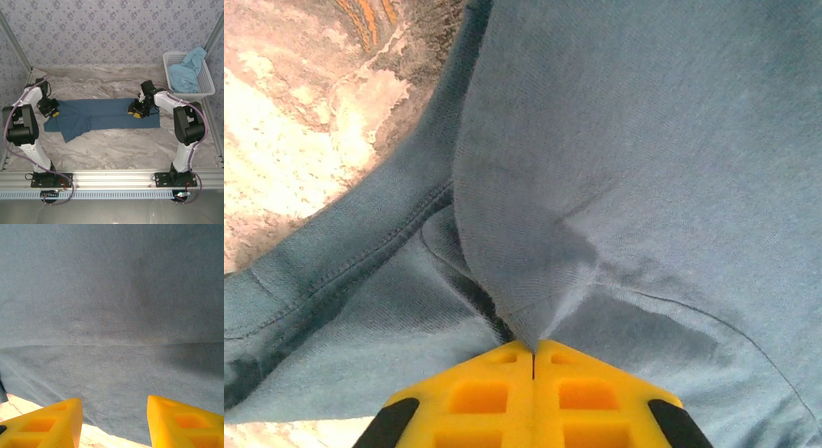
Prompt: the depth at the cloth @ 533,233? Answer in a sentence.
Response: The depth is 10.9 cm.

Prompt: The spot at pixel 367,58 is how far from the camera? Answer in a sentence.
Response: That's 9.5 cm.

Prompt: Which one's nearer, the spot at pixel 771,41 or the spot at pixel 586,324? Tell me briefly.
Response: Looks like the spot at pixel 771,41.

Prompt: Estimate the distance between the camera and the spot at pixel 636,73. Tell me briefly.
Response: Close to 10.1 cm.

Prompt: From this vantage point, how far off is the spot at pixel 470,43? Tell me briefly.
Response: Somewhere near 9.4 cm.

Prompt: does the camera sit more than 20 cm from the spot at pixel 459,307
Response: No

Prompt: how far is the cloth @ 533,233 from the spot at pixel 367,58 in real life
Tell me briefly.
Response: Approximately 6.5 cm.

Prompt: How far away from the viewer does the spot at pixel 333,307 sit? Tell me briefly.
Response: Estimated at 11.7 cm.

